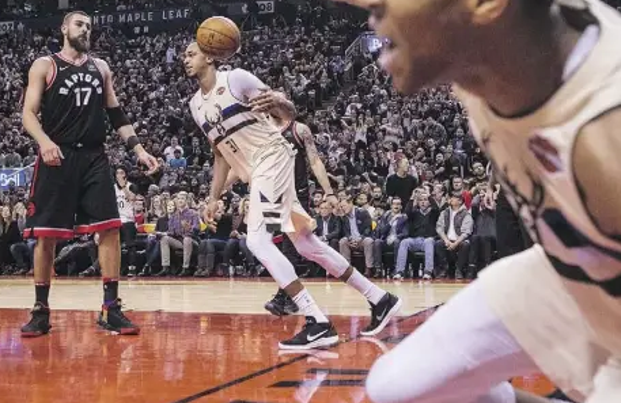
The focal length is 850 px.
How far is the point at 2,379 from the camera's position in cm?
397

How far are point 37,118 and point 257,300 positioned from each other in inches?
124

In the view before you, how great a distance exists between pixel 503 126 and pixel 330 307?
5762 millimetres

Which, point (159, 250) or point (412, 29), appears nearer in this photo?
point (412, 29)

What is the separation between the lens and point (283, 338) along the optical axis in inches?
206

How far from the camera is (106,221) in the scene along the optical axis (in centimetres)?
533

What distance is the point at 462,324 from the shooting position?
1.66 meters

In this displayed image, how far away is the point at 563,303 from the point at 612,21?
555 millimetres

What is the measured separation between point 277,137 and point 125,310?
2550mm

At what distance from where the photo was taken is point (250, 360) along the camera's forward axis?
4.39 metres

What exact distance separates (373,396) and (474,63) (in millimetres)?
809

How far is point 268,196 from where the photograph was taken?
511cm

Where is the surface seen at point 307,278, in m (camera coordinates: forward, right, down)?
(10.88, -0.03, 0.98)

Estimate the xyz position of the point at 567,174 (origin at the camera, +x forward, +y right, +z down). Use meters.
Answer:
(1.12, 0.35, -0.04)

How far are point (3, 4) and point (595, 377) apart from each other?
30760 millimetres

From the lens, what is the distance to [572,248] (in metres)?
1.25

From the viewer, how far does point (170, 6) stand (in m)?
24.1

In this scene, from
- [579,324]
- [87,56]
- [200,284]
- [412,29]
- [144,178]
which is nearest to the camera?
[412,29]

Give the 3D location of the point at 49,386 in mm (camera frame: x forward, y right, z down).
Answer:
(3773, -1121, 793)

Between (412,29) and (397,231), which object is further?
(397,231)

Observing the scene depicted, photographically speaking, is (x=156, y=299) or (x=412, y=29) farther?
(x=156, y=299)

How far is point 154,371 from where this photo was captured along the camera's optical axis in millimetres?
4119

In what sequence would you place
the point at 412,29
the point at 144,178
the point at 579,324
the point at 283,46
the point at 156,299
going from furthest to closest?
the point at 283,46 > the point at 144,178 > the point at 156,299 > the point at 579,324 > the point at 412,29
